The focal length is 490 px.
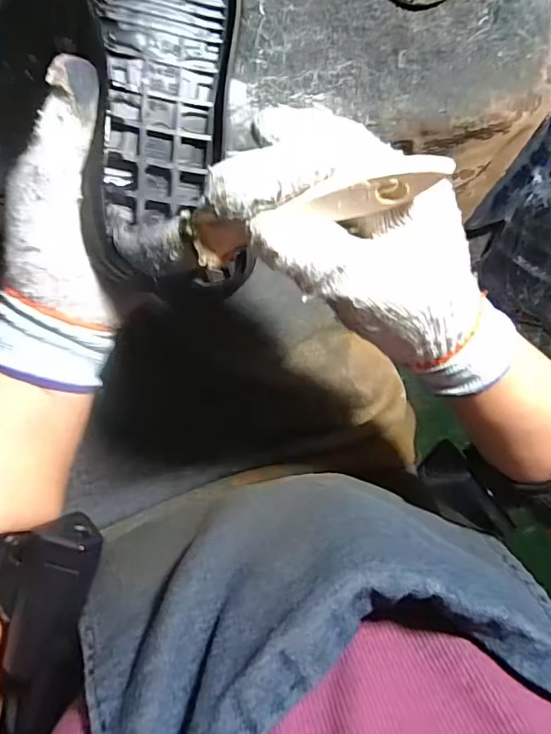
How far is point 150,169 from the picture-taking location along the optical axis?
24.9cm

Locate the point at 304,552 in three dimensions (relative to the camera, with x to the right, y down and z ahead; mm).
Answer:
(11, 82, 243)

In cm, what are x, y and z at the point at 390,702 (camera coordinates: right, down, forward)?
(4.1, 12.3, 21.1)

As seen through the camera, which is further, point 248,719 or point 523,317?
point 523,317

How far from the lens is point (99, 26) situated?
0.23 meters

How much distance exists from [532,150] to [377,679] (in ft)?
3.08

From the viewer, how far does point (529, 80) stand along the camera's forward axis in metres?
0.44

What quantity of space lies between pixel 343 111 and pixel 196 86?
0.20 meters

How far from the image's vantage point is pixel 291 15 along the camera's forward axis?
40.0 cm

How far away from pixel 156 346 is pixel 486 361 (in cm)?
27.3

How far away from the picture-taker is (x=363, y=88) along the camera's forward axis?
0.41m

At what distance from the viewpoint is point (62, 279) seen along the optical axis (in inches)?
9.37

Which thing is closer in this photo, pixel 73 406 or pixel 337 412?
pixel 73 406

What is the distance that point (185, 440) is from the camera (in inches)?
17.61

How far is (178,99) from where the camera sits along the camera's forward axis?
0.25 metres

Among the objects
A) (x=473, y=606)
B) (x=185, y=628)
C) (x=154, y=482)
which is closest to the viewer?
(x=473, y=606)

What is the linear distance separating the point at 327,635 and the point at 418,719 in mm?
45

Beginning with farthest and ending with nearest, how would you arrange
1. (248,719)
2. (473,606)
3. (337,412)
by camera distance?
(337,412), (473,606), (248,719)

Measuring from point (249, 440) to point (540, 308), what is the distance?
2.873 ft

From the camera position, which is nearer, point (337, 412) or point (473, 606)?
point (473, 606)

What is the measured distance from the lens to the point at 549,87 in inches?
18.13

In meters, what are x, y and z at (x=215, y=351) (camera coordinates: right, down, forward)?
(-0.057, -0.017, 0.446)

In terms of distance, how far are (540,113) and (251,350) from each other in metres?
0.35
